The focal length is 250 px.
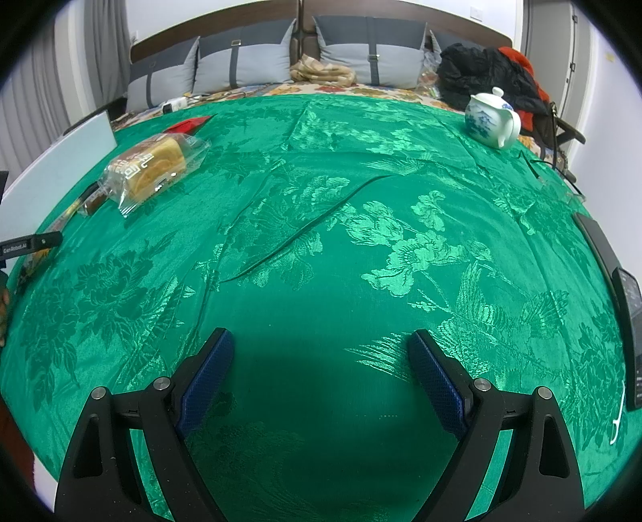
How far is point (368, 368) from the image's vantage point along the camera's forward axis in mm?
113

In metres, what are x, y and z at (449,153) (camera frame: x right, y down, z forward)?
(0.172, -0.147, 0.269)

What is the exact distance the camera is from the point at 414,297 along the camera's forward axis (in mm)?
138

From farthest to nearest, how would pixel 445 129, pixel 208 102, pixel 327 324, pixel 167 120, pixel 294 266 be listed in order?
pixel 208 102 → pixel 167 120 → pixel 445 129 → pixel 294 266 → pixel 327 324

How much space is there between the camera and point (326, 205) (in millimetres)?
191

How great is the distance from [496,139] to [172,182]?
0.473 metres

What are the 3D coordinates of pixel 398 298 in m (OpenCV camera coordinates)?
(0.046, 0.019, 0.137)

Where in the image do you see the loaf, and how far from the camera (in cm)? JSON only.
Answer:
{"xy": [152, 164], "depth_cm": 19.3}

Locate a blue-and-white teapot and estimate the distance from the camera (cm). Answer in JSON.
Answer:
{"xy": [491, 120], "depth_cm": 27.6}

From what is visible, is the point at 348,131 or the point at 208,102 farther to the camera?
the point at 208,102

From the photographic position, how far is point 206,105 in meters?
0.492

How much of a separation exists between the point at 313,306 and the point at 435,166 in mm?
219

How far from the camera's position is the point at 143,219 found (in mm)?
192

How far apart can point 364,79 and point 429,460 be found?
4.456ft

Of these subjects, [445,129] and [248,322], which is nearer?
[248,322]

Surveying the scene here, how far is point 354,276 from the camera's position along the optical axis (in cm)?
14.8

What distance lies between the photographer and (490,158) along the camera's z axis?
0.280m

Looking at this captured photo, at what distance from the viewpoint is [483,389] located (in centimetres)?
6.3

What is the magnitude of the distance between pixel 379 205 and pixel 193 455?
208mm
